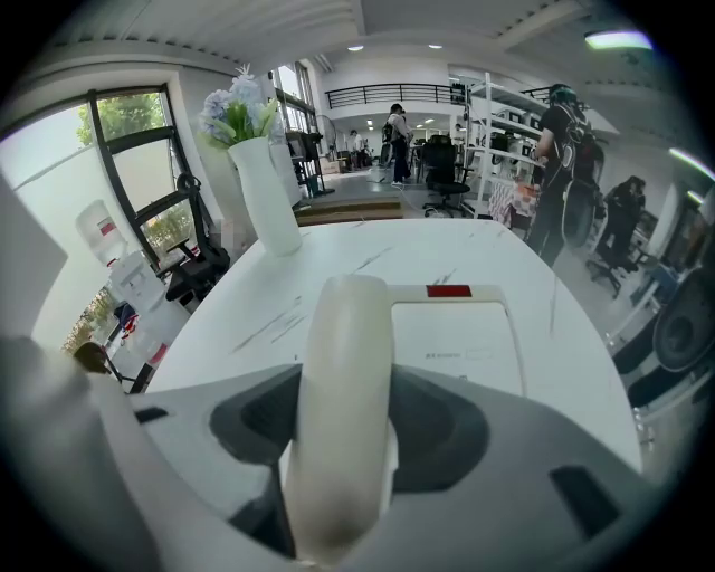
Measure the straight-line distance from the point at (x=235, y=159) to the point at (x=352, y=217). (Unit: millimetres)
2251 mm
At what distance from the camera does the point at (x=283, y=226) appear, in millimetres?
329 mm
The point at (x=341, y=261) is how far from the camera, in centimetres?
31.1 cm
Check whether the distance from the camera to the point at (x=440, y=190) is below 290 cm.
Yep
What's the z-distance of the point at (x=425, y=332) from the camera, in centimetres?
11.5 cm
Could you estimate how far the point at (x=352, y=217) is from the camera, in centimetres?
233.2 cm
